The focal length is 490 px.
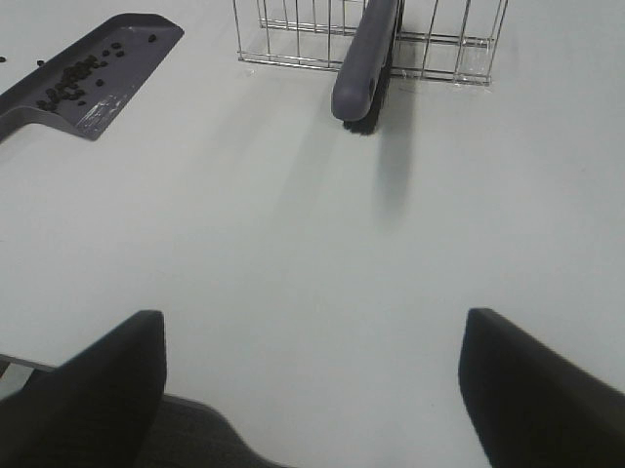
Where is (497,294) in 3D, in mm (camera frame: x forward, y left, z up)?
(393, -148, -62)

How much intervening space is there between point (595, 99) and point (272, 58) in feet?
1.230

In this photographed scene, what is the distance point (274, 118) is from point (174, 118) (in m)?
0.111

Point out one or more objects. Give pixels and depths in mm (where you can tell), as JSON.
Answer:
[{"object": "dustpan", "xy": [93, 67], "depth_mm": 602}, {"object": "wire rack", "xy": [430, 44]}, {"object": "brush", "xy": [366, 63], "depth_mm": 374}]

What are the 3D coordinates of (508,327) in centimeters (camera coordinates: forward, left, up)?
(10.6, -4.2, -2.4)

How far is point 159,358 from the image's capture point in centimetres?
11.5

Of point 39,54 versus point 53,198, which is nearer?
point 53,198

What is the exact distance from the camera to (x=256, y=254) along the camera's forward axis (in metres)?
0.422

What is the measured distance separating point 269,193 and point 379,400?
21.5cm

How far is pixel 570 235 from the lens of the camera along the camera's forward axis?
42.9cm

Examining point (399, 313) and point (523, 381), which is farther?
point (399, 313)

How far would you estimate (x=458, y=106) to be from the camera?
0.545 metres

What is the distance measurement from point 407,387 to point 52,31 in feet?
2.083

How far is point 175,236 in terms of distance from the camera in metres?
0.437

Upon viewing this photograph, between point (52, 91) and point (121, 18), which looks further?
point (121, 18)

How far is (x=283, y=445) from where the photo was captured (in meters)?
0.325

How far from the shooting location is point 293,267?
1.357 ft

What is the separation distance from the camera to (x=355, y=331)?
37.5 centimetres
